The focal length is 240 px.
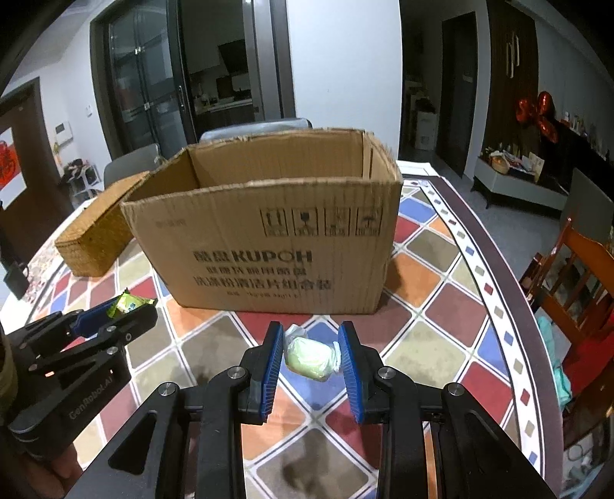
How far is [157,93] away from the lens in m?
1.06

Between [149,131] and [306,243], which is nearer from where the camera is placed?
[306,243]

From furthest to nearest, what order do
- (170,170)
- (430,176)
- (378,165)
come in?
1. (430,176)
2. (170,170)
3. (378,165)

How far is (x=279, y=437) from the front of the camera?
0.15m

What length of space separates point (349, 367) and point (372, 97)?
1353 mm

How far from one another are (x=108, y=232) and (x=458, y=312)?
56.5 centimetres

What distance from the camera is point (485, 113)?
4.714 feet

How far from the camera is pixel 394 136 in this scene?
1.15 metres

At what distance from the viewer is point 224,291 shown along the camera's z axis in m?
0.22

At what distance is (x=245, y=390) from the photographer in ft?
0.23

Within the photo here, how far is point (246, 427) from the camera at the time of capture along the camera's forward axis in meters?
0.16

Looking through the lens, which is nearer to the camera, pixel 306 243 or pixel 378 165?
pixel 306 243

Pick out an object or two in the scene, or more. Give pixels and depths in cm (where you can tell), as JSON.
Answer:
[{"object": "pale green wrapped snack", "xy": [312, 355], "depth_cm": 11.4}, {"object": "cardboard box", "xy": [265, 250], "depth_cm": 17.8}, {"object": "orange wooden chair", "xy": [576, 284]}]

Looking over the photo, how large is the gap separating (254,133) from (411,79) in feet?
11.56

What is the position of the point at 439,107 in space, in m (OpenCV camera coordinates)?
(1.765, -2.142, 2.342)

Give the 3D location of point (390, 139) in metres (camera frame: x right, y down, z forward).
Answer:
(0.456, -0.718, 1.169)

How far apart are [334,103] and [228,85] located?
9.335 feet

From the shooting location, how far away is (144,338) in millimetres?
225
